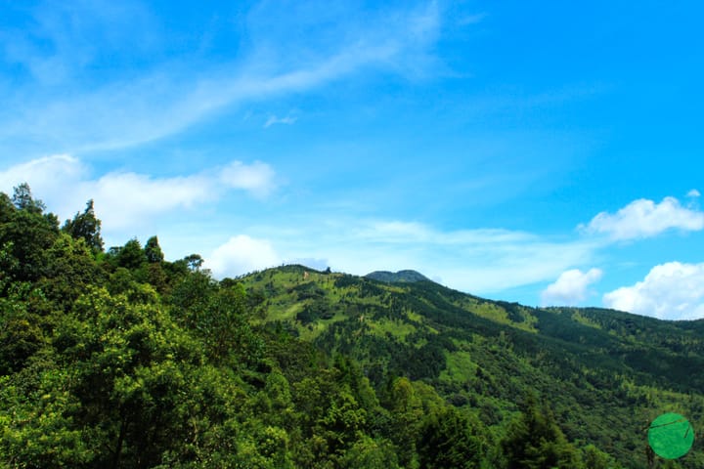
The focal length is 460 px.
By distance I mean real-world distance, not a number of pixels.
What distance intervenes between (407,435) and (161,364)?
59.5 meters

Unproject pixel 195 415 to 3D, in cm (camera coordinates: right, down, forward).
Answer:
(-840, 971, 2445)

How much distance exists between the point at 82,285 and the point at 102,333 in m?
37.2

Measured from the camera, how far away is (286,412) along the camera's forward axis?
171 ft

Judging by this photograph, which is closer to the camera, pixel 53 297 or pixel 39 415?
pixel 39 415

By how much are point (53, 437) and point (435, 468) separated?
167ft

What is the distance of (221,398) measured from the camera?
82.5ft

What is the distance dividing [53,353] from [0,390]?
5.40m

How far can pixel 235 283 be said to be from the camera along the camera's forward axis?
79.2m

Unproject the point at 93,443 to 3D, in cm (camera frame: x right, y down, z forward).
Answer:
(-1341, 1082, 2367)

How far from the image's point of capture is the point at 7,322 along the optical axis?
1489 inches

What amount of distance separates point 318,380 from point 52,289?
116 feet

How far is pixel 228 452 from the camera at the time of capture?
2419 centimetres

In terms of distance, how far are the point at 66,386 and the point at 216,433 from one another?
27.9ft

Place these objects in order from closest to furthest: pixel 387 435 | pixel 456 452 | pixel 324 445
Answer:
pixel 324 445
pixel 456 452
pixel 387 435

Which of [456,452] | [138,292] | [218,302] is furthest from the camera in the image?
[456,452]

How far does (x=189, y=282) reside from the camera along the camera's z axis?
4541 centimetres

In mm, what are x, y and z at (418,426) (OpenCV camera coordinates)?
(10258, 29426, 69938)

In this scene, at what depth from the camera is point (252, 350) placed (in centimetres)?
4597

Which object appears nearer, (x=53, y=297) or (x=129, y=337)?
(x=129, y=337)

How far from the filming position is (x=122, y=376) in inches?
888

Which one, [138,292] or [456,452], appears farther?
[456,452]

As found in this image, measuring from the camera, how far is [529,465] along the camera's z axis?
171ft
